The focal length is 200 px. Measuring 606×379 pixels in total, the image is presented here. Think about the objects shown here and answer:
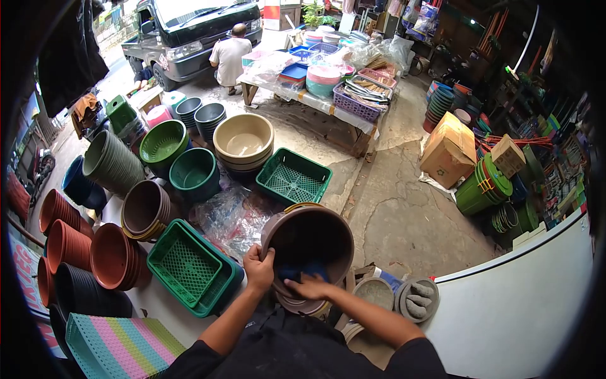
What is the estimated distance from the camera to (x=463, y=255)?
1467mm

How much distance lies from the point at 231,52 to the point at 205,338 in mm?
2378

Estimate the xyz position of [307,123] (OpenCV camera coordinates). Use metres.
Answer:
(0.030, -0.741, 2.027)

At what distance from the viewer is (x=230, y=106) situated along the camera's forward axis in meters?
2.122

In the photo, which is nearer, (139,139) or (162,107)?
(139,139)

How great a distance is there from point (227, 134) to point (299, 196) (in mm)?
516

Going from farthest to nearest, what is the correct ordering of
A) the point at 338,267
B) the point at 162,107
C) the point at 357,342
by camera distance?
the point at 162,107 > the point at 357,342 > the point at 338,267

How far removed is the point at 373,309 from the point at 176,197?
1.138 m

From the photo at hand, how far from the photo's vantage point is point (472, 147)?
4.831ft

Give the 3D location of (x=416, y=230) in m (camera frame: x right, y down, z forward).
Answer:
(1.048, 0.365, 1.578)

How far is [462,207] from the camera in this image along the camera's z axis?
1.662m

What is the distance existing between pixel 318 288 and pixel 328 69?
1693 mm

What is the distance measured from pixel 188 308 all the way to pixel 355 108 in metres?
1.668

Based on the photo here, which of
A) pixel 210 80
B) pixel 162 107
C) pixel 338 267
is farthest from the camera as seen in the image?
pixel 210 80

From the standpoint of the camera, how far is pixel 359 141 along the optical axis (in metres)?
1.696

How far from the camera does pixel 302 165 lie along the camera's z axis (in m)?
1.093

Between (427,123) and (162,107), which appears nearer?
(162,107)

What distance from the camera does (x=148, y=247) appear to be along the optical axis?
74.0 cm

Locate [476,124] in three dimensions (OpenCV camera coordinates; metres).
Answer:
(3.242, -1.268, 2.409)

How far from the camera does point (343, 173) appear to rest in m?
1.780

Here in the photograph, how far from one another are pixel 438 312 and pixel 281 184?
110.9 cm

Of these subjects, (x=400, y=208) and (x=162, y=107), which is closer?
(x=162, y=107)

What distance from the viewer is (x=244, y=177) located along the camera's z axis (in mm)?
1081
